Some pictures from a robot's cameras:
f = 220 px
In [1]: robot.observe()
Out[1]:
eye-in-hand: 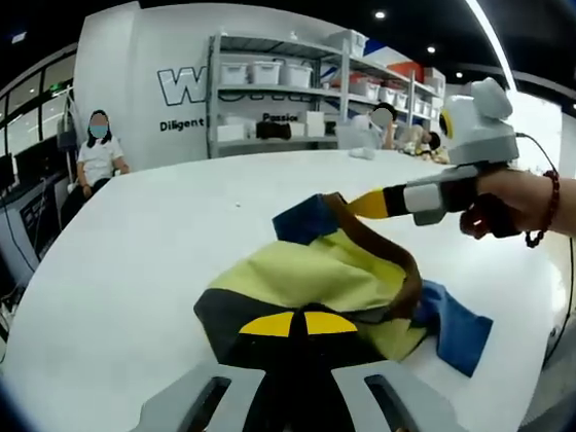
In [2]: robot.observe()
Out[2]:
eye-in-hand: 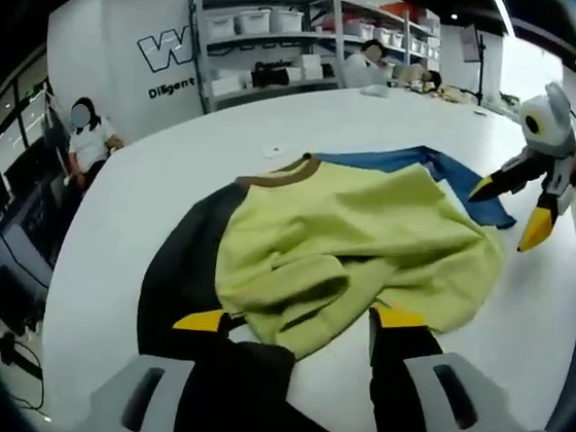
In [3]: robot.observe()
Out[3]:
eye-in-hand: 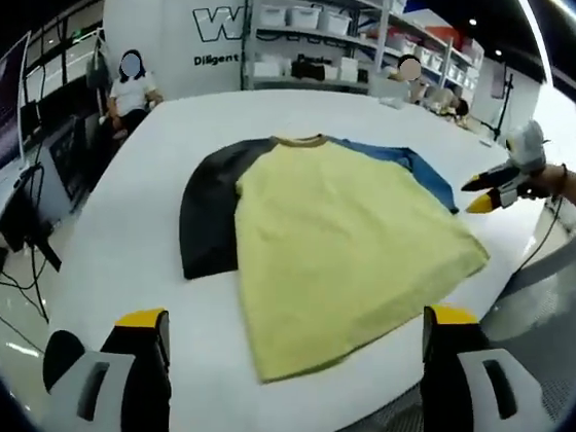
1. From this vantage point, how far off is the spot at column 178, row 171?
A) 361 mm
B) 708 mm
A
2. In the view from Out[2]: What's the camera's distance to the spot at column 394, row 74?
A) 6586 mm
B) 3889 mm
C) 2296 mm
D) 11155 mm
C
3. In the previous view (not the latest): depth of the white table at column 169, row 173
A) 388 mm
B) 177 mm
A
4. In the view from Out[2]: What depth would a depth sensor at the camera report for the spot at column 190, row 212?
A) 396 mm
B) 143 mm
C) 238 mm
C
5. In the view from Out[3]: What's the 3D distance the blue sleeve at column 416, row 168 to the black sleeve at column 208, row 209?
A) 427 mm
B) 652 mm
A
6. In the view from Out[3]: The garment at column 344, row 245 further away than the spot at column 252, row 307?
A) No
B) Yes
B
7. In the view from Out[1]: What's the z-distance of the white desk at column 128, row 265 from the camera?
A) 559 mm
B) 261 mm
B
